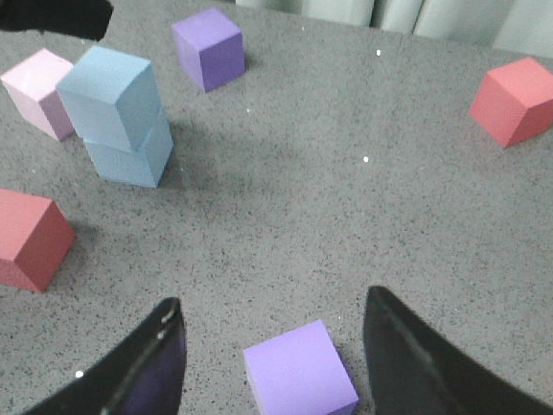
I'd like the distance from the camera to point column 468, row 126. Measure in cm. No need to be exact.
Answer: The depth is 54 centimeters.
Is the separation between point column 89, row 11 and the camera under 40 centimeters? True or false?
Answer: true
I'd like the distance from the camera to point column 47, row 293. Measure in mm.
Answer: Looks like 419 millimeters.
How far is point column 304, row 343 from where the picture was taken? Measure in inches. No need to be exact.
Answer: It's about 13 inches away.
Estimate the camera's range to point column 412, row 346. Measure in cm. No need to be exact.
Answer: Depth: 9 centimeters.
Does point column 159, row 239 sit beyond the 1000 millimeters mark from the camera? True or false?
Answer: false
